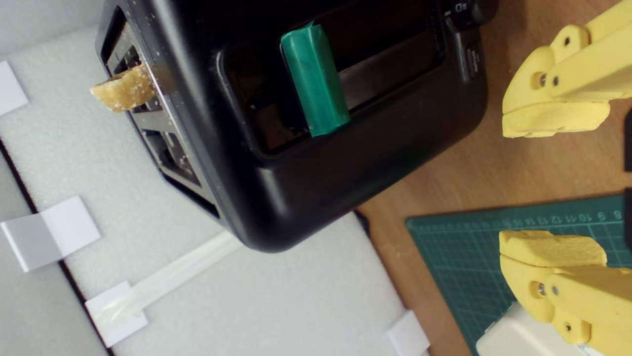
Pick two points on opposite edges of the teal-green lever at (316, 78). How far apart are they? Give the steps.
Real size ≈ 2.6 cm
Opposite edges: (294, 86), (337, 72)
Size in pixels = √((337 − 294)² + (86 − 72)²) = 45 px
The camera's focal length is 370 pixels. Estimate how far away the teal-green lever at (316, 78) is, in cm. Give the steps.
Depth = focal length × real size / size in pixels = 370 × 2.6 / 45 = 21.4 cm
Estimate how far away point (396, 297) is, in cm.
70.1
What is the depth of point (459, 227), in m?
0.49
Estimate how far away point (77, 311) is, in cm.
51.3
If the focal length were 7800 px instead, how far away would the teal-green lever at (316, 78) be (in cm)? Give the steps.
Depth = focal length × real size / size in pixels = 7800 × 2.6 / 45 = 450.7 cm
